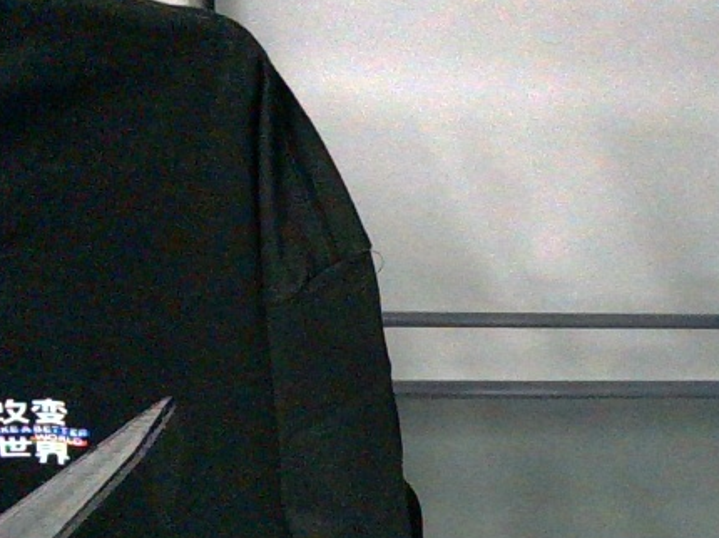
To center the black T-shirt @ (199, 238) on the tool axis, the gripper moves 0.097 metres left and 0.062 metres down.
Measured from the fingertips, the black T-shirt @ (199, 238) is 0.234 metres away.
